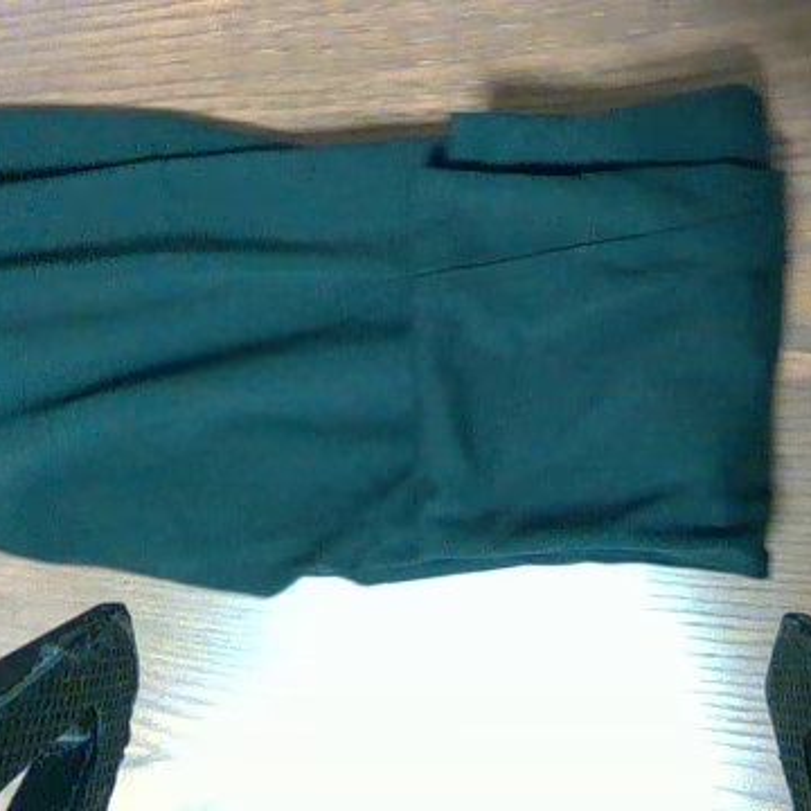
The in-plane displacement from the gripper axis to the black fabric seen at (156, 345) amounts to 5.2 inches left and 1.5 inches down.
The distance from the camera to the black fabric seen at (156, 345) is 12.6 inches.
